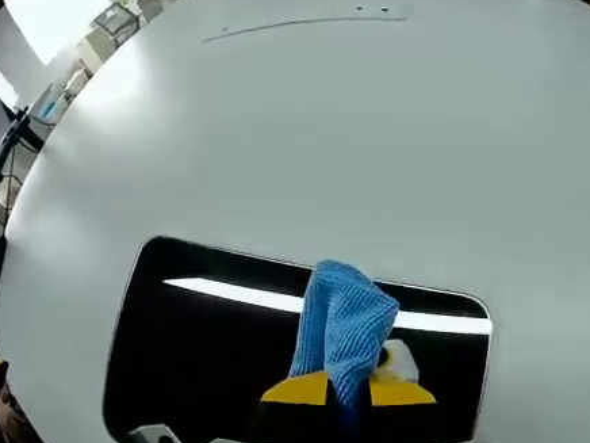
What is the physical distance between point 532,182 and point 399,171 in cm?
9.8

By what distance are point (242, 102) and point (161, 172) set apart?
0.10 meters

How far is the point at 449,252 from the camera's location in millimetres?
141

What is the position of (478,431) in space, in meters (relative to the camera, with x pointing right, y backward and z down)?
(0.090, -0.092, 0.106)

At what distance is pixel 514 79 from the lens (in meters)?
0.19

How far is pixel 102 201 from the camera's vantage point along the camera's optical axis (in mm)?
247

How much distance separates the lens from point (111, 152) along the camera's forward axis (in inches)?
11.25

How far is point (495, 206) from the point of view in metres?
0.14

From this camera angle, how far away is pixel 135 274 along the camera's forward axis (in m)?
0.18

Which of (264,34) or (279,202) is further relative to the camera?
(264,34)

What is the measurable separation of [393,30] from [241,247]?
0.29 meters

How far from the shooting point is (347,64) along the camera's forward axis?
0.24 metres

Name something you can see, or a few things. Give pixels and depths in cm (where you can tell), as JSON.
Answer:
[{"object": "blue cloth", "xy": [344, 323], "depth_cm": 10.6}, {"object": "table", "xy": [451, 121], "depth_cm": 18.3}, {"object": "mirror", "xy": [223, 352]}]

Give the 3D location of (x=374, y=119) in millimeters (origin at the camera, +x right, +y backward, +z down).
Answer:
(57, -199, -77)

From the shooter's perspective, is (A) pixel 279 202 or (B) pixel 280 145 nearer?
(A) pixel 279 202

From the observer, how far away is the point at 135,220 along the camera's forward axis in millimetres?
217

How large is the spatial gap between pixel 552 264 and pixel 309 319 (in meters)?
0.15

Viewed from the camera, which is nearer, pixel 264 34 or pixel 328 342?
pixel 328 342
